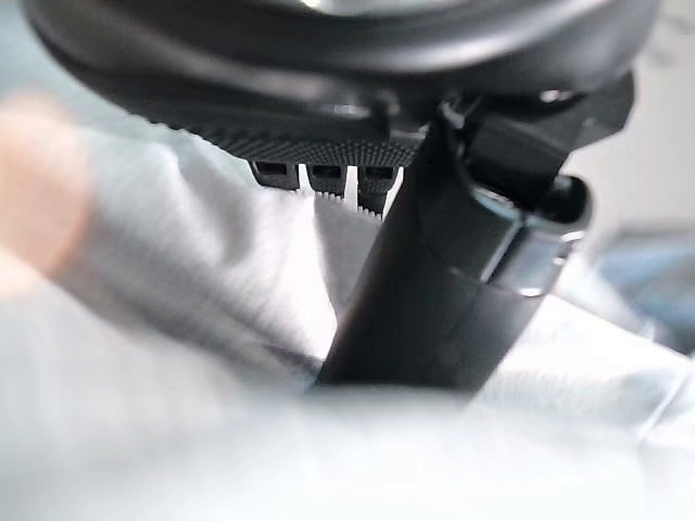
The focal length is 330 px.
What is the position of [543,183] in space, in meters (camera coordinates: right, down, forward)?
(0.030, -0.015, 0.055)

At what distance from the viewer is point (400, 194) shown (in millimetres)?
63

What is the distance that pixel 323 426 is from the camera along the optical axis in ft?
0.320

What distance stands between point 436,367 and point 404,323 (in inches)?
0.48

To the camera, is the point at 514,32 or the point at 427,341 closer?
the point at 514,32

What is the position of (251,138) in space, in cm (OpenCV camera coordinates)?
(-2.2, -2.7, 6.5)

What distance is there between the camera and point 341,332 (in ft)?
0.270

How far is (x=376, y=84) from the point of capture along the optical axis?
0.049 meters

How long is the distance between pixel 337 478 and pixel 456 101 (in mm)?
90

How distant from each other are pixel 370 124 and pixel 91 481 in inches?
5.03

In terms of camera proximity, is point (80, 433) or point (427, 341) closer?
point (427, 341)

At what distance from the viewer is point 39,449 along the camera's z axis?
10.2 cm

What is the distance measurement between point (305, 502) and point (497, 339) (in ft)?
0.223

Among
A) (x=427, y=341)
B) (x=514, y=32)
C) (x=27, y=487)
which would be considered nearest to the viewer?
(x=514, y=32)

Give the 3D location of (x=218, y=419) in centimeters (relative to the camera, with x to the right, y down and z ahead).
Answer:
(-4.8, 4.9, 11.0)

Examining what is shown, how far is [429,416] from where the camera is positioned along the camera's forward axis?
8.1cm

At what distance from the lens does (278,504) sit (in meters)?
0.090

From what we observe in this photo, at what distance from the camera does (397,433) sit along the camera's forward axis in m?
0.084

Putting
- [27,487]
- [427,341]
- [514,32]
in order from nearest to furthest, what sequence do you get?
[514,32]
[427,341]
[27,487]

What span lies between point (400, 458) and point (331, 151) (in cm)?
7.7

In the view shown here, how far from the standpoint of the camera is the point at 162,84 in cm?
5.0

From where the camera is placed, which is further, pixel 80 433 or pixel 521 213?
pixel 80 433

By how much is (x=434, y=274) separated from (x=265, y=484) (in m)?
0.080
